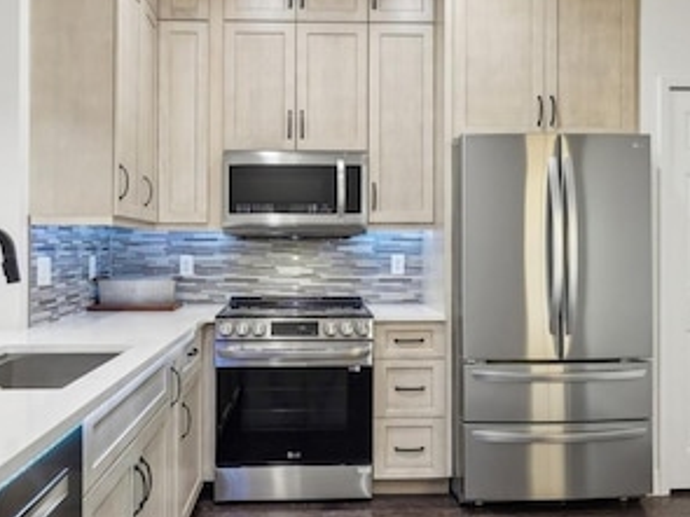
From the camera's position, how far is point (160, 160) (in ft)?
12.1

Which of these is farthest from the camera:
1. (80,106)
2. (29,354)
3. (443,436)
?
(443,436)

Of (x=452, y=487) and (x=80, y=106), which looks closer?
(x=80, y=106)

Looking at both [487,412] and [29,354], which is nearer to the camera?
[29,354]

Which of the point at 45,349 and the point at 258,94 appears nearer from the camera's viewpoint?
the point at 45,349

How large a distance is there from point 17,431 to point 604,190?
9.58ft

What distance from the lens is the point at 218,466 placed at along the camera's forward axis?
3293 millimetres

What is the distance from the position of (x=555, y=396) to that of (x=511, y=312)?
47 centimetres

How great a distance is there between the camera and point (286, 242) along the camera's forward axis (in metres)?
4.10

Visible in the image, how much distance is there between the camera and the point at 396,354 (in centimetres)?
346

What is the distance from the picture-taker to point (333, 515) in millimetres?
3202

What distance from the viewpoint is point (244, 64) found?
12.3 feet

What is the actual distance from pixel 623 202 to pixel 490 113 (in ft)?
2.62

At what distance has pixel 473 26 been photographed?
3574 mm

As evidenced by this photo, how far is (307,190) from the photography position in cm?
368

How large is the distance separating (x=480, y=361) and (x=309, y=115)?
1.60 metres

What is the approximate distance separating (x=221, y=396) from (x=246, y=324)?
0.38 meters

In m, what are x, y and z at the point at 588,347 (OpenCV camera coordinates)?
(1.18, 0.44, 3.33)

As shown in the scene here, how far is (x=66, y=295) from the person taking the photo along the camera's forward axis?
3.28 metres

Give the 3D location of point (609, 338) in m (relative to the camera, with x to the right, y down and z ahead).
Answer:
(1.28, 0.39, 3.35)

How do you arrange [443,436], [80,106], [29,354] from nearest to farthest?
[29,354] < [80,106] < [443,436]

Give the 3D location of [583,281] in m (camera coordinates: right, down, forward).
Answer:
(1.15, 0.12, 3.32)

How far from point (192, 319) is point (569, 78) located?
2270 mm
